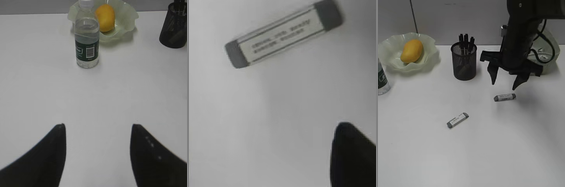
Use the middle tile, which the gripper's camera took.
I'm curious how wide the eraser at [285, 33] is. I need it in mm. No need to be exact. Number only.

15

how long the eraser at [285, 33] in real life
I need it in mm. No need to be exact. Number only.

63

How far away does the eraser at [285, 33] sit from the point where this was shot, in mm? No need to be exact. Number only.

180

